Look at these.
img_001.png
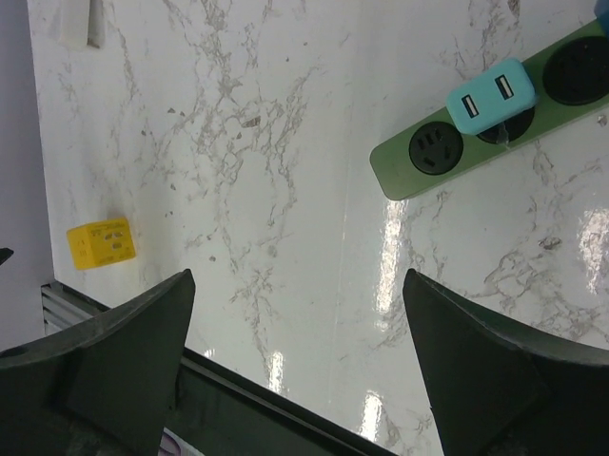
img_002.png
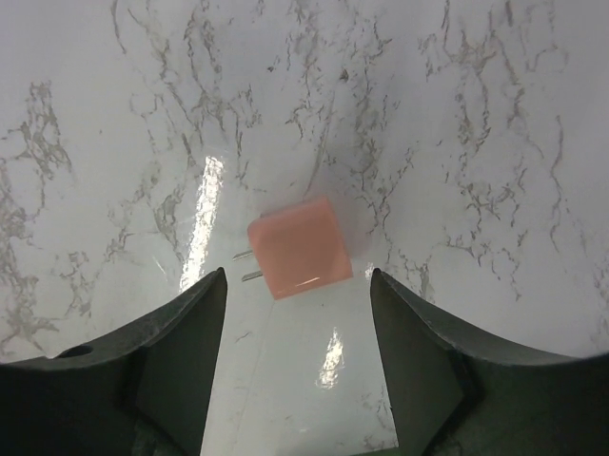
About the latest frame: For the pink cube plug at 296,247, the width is 4.2 cm.
